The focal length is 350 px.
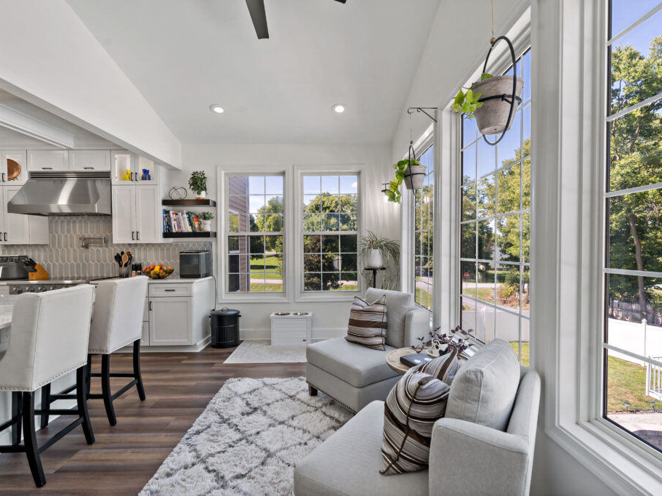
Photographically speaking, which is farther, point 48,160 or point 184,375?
point 48,160

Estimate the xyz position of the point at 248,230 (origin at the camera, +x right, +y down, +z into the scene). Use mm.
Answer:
(-1180, -251, 4986)

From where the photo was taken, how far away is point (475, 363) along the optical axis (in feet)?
4.22

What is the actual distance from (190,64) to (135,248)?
2.51 meters

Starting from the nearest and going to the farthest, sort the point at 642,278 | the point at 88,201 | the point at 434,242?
the point at 642,278 < the point at 434,242 < the point at 88,201

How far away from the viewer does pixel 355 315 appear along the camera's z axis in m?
3.04

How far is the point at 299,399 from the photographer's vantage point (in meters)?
2.91

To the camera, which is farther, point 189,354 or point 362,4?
point 189,354

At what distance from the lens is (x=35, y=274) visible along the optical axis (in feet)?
14.3

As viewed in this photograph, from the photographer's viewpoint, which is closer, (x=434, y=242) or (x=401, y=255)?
(x=434, y=242)

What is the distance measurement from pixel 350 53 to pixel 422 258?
2.15 meters

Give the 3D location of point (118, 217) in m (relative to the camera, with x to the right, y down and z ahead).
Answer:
(-2.71, -0.39, 4.43)

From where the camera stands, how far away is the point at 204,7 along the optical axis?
2.94 m

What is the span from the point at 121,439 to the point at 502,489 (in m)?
2.45

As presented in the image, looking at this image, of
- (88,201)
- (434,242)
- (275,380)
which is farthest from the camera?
(88,201)

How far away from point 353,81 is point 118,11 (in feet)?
7.24

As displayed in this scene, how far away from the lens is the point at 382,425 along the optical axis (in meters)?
1.66

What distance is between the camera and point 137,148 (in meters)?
3.75

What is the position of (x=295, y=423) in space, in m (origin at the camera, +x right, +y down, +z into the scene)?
(-0.26, 1.27, 2.51)

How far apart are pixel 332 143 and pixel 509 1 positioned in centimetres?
329

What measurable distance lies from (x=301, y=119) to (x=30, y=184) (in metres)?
3.27

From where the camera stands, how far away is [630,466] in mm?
1034

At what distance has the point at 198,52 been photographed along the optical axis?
11.1 feet
